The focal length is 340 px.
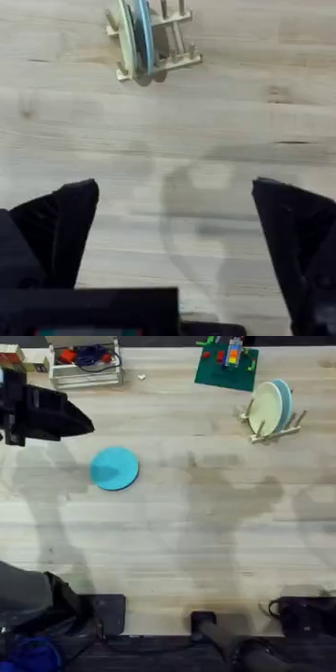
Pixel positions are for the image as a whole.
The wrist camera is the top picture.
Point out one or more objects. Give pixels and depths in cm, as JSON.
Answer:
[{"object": "rack", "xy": [148, 40], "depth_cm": 40.8}]

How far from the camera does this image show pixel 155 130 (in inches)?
20.35

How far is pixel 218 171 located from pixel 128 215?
0.152m

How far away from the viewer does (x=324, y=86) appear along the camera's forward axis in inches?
20.01

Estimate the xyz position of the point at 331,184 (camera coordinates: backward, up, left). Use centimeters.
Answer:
(-50.6, -2.4, -24.5)

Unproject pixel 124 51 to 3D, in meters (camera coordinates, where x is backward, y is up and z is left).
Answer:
(-0.456, 0.156, 0.058)

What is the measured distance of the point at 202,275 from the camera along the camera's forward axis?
512mm

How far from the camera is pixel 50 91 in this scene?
1.718 feet

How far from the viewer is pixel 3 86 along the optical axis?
0.526 m

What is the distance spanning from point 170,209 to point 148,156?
0.286ft

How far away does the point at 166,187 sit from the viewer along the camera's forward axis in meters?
0.515

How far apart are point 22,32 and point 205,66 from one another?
0.285 meters

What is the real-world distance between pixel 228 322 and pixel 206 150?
25.8 centimetres

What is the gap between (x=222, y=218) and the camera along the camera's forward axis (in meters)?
0.512

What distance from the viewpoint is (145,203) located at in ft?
1.694
